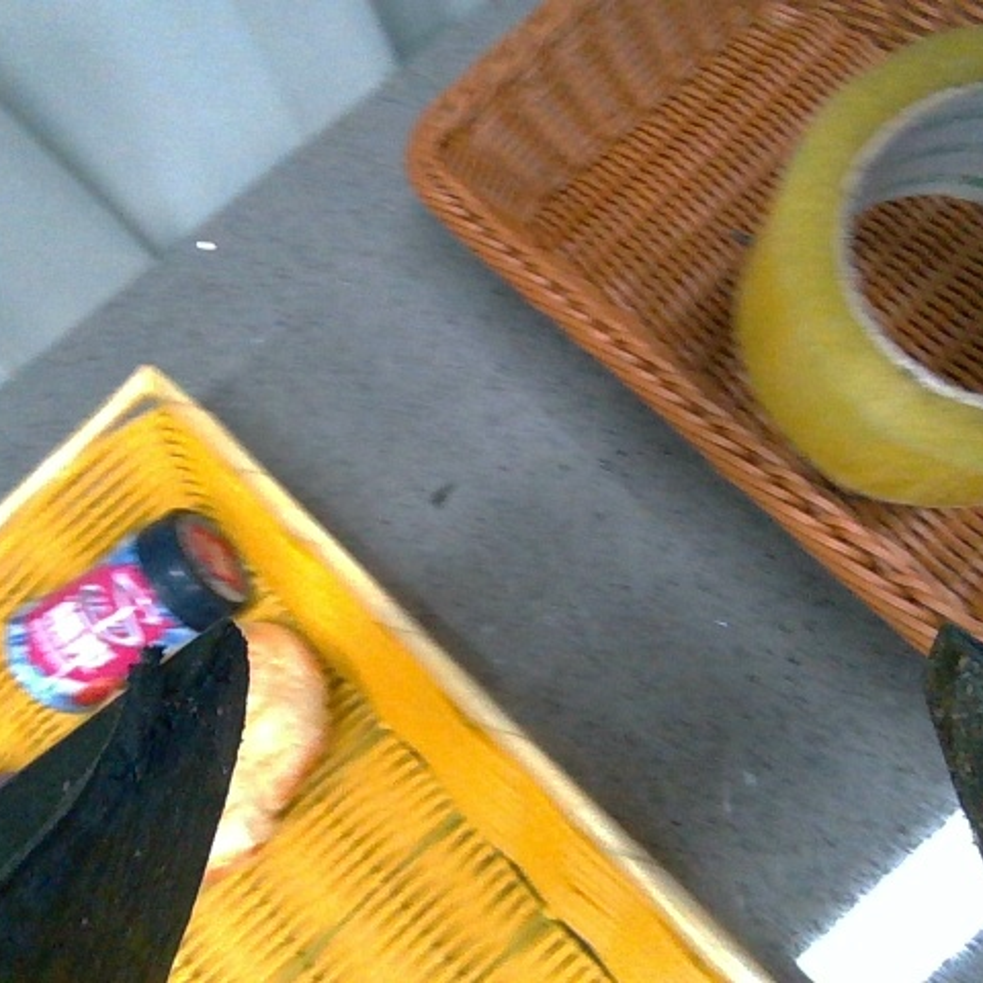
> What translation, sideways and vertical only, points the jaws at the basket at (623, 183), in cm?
Approximately 4.4 centimetres right and 1.0 centimetres up.
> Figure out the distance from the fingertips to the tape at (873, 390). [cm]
The fingertips are 13.7 centimetres from the tape at (873, 390).
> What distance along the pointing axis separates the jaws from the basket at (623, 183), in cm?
Looks like 30.1 centimetres.
